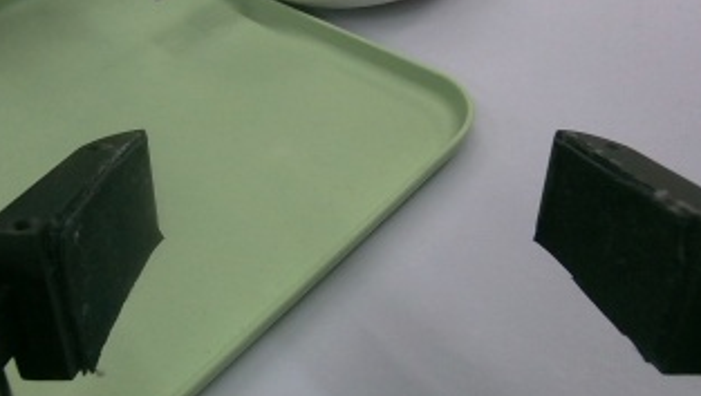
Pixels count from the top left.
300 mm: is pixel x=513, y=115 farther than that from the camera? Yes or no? No
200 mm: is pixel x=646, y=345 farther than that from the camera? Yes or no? No
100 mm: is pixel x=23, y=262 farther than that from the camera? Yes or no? No
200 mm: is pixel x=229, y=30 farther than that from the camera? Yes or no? Yes
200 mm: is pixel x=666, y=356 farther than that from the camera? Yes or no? No
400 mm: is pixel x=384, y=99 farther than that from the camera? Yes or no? No
